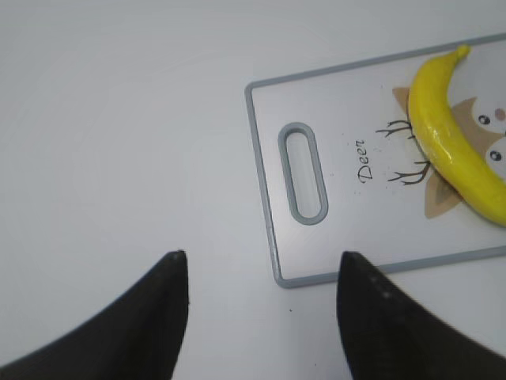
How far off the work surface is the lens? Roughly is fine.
16 inches
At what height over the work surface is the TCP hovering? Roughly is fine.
11 inches
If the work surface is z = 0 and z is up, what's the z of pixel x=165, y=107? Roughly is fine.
0 inches
